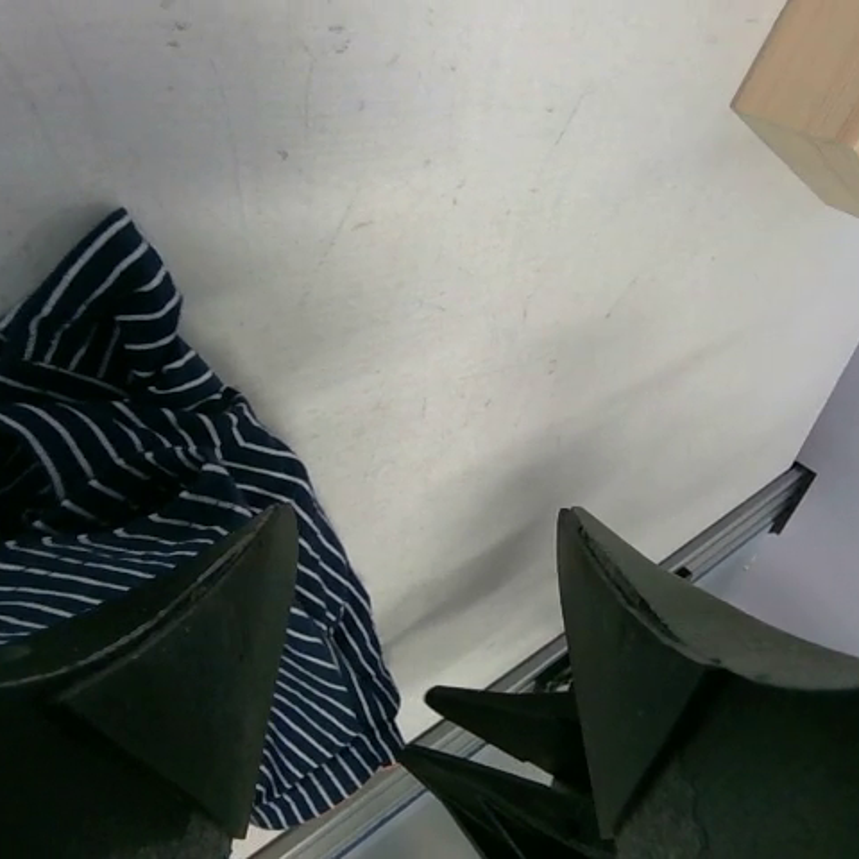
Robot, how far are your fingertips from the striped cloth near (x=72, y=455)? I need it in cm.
Approximately 8.0 cm.
